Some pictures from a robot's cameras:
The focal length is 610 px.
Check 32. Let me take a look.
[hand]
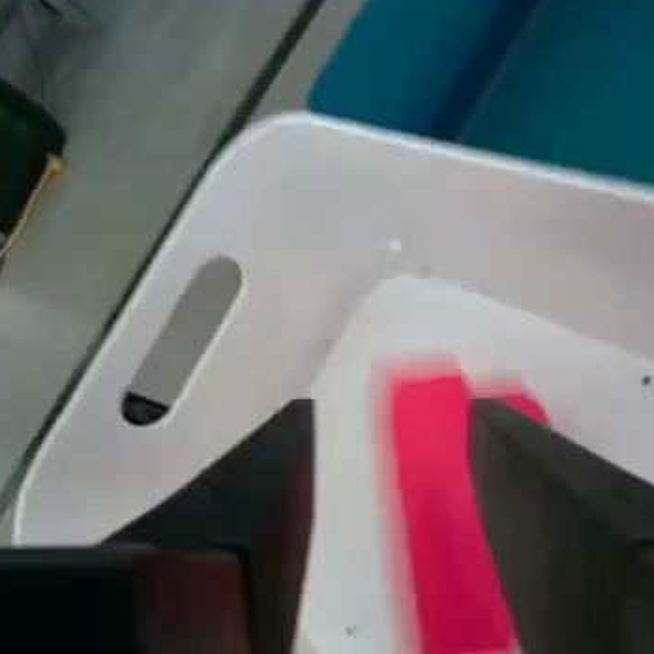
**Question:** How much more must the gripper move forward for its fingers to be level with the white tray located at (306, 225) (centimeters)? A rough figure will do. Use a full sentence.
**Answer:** To be level with the white tray located at (306, 225), the gripper must still advance 8 cm.

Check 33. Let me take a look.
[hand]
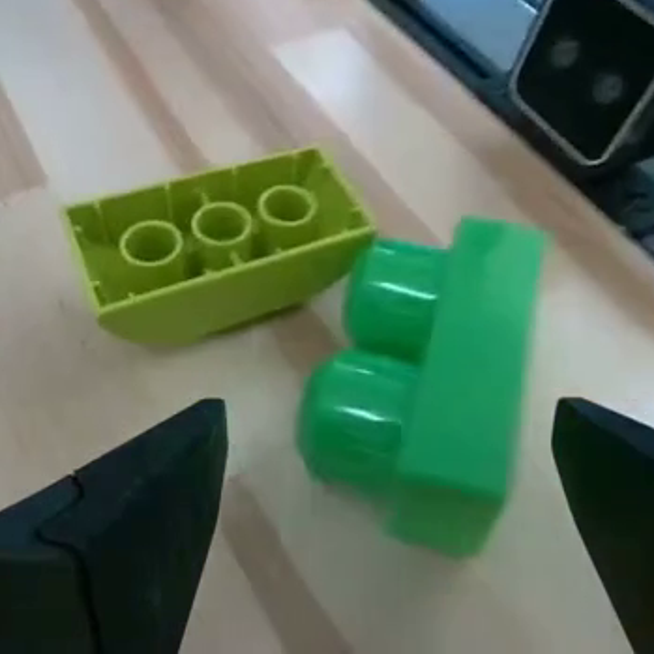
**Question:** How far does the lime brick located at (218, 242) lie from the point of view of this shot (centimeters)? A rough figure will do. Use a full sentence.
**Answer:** Looking through the camera, the lime brick located at (218, 242) is about 13 cm away.

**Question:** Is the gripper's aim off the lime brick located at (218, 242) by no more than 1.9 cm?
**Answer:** Nope

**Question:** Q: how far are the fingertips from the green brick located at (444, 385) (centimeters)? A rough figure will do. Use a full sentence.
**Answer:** The green brick located at (444, 385) sits 1 cm from the gripper's fingertips.

